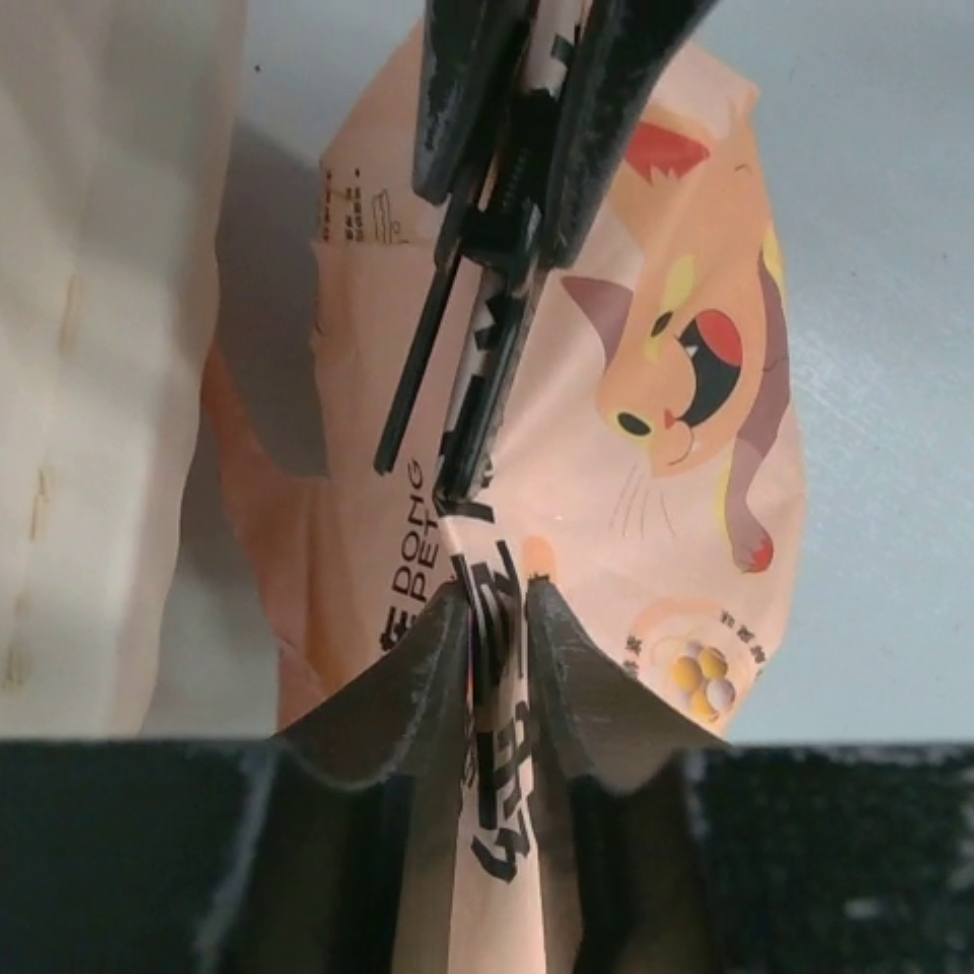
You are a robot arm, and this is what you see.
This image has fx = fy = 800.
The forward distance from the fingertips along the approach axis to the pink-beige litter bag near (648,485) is 3.5 centimeters.
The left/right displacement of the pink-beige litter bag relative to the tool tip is 3.5 centimeters to the right.
